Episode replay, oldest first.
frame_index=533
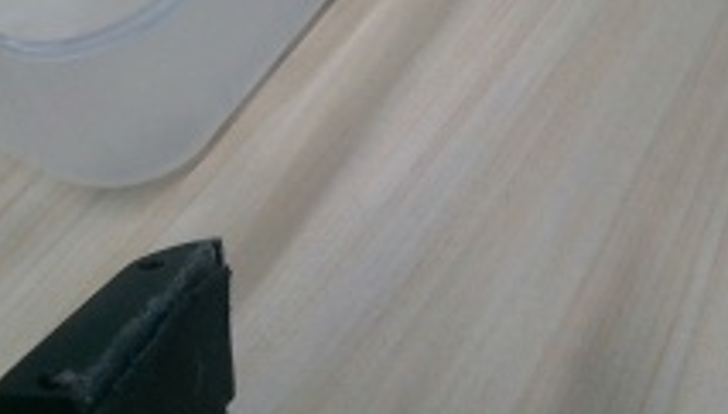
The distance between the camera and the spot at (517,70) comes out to 19 cm.
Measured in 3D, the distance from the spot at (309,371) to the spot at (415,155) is 6 cm.
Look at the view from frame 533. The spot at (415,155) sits 17 cm from the camera.
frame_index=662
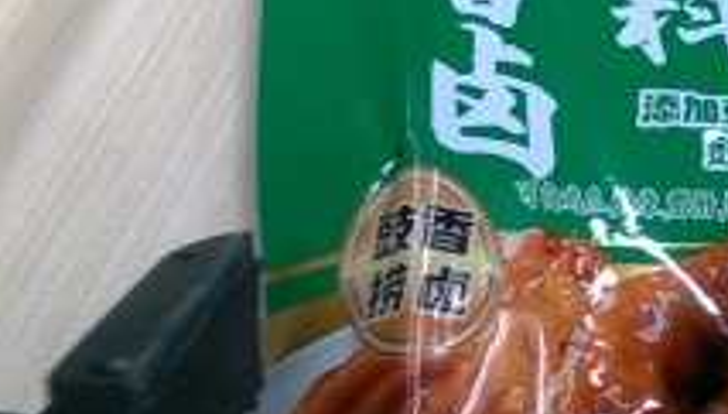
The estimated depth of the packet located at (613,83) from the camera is 11 cm.
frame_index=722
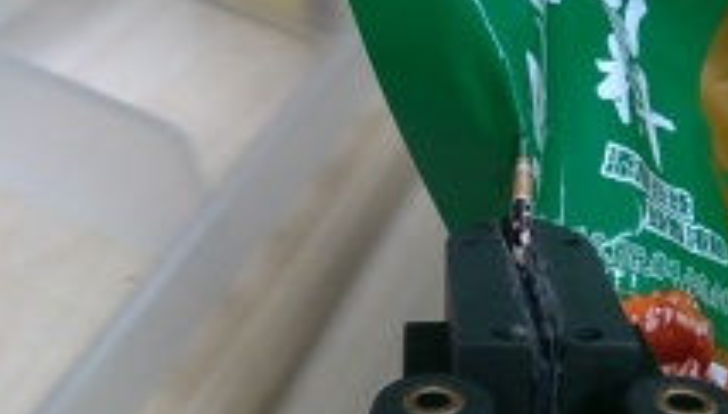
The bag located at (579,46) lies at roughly 14 cm from the camera.
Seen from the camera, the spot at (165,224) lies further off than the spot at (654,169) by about 5 cm.
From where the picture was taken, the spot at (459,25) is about 12 cm away.
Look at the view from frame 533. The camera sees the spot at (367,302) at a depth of 15 cm.
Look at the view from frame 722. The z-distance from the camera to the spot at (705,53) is 15 cm.
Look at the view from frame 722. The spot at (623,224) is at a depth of 13 cm.
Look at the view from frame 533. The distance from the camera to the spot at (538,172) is 17 cm.
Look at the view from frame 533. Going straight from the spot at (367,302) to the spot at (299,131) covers 5 cm.
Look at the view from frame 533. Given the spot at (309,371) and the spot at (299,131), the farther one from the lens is the spot at (299,131).
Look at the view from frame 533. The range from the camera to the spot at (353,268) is 16 cm.
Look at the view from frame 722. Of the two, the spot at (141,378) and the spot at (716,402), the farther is the spot at (141,378).
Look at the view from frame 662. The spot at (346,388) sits 9 cm from the camera.
